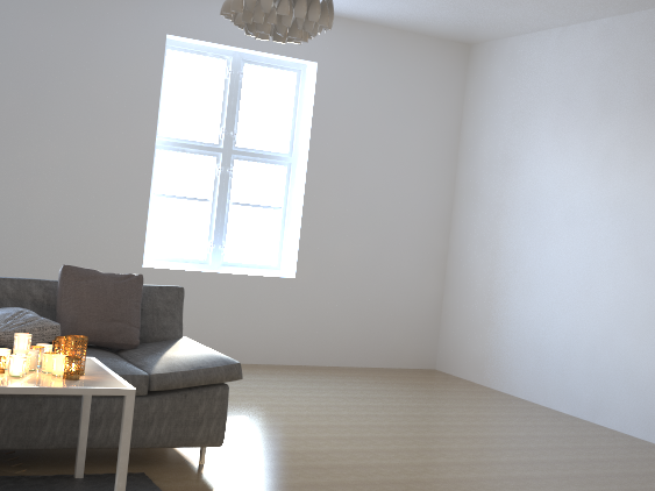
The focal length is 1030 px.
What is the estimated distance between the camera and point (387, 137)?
8.47 metres

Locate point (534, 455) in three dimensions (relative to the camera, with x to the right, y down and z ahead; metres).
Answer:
(1.14, 1.16, 5.62)

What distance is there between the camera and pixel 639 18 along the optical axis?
6.74 metres

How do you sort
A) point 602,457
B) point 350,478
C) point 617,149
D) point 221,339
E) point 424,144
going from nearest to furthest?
point 350,478
point 602,457
point 617,149
point 221,339
point 424,144

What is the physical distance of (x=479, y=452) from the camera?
18.3 feet

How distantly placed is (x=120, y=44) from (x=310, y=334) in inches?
104

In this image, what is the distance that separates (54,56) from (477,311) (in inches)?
146

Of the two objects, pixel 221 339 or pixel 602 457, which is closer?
pixel 602 457

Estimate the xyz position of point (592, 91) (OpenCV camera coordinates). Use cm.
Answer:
(187, -109, 713)

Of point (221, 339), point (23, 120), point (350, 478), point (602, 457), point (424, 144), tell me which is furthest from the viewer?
point (424, 144)

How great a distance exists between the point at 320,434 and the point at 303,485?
1.12 meters

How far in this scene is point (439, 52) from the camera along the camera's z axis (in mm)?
8611

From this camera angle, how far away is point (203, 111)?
8.10 m

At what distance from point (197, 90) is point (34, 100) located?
1256mm

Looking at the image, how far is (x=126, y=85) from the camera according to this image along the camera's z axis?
7.60 meters

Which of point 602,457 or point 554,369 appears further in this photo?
point 554,369

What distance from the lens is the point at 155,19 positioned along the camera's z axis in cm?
765

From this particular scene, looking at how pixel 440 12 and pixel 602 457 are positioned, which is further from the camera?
pixel 440 12

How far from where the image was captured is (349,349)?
8.45m

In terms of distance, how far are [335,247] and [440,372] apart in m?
1.39

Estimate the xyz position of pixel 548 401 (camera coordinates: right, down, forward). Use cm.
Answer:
(159, 113, 730)

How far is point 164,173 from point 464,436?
3317mm

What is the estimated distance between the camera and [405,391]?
745 centimetres
